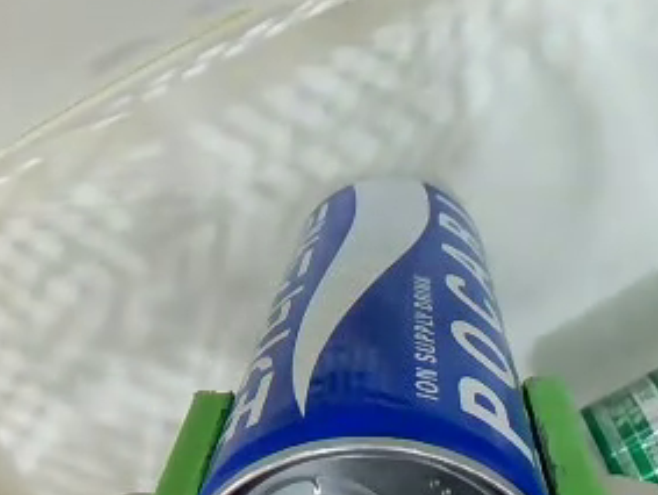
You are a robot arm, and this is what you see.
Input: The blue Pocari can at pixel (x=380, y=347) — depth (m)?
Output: 0.12
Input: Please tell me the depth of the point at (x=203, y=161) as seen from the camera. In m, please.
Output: 0.23
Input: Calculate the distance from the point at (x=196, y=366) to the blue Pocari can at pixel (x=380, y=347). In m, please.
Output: 0.13
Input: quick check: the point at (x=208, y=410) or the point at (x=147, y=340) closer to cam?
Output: point at (x=208, y=410)
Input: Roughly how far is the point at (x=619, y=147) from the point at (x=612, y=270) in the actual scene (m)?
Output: 0.03
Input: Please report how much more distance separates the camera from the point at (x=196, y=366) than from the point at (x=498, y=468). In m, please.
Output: 0.14
